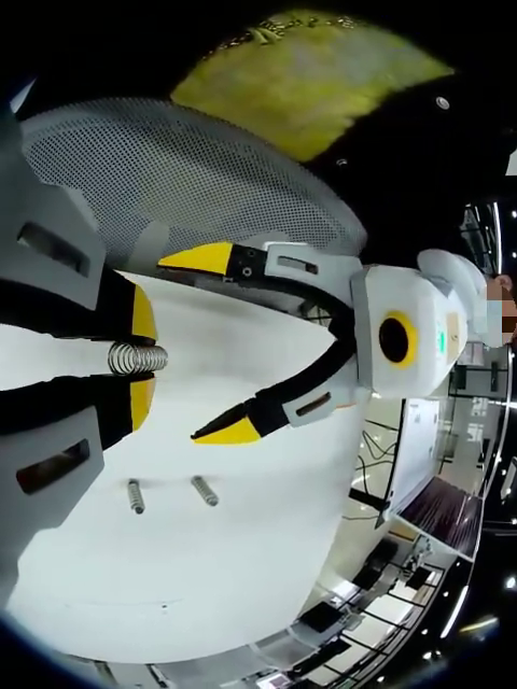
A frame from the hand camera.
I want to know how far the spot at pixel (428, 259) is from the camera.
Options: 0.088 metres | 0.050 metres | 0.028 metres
0.088 metres
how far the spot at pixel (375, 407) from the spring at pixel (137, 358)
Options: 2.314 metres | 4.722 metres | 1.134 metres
2.314 metres
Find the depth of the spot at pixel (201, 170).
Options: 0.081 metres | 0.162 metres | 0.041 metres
0.162 metres
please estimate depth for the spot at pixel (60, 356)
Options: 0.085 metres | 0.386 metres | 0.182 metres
0.182 metres
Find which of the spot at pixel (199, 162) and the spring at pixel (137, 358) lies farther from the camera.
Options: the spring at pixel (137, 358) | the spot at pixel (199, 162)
the spot at pixel (199, 162)
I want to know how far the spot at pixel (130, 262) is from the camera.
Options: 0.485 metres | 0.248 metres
0.248 metres
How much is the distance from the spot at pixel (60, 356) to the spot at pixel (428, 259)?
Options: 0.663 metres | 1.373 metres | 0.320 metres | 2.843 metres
0.320 metres
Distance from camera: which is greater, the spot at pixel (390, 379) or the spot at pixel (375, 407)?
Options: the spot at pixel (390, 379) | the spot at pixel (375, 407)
the spot at pixel (375, 407)
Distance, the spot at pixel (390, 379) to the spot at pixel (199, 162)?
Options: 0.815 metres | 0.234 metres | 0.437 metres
0.234 metres
